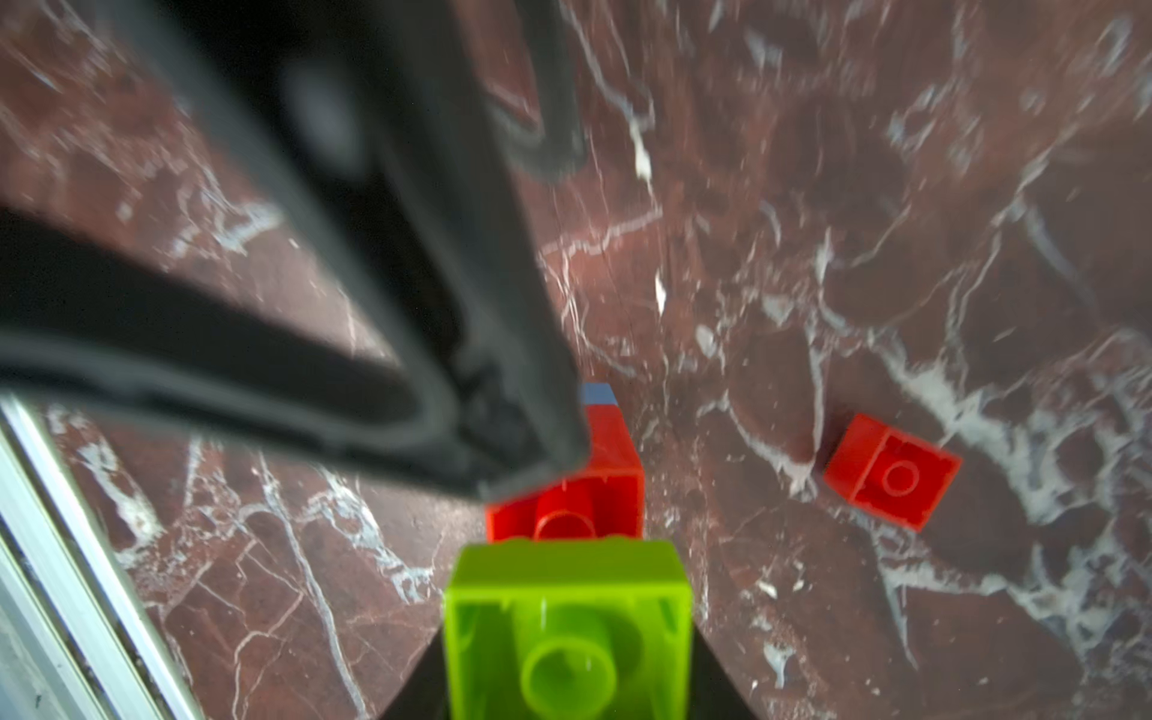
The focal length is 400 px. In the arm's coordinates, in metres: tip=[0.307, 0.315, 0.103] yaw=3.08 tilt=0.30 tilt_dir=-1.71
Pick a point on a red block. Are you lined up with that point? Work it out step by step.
Red block: pixel (890, 473)
Spot straight below the gripper: (565, 436)
Gap right in the picture ≈ 0.129 m
Gap up in the picture ≈ -0.004 m
Picture right, in the arm's axes = (cos(yaw), sin(yaw)) = (cos(3.08), sin(3.08)) = (-0.998, 0.062)
Picture up, in the arm's axes = (-sin(yaw), cos(yaw)) = (-0.062, -0.998)
Move = gap right × picture right + gap up × picture up = 0.129 × (-0.998, 0.062) + (-0.004) × (-0.062, -0.998) = (-0.128, 0.012) m
Target = tip + move = (0.307, 0.315) + (-0.128, 0.012) = (0.179, 0.327) m
Length of the move = √((-0.128)² + 0.012²) = 0.129 m
Lined up (within 0.02 m)? 0.129 ≥ 0.02, so no
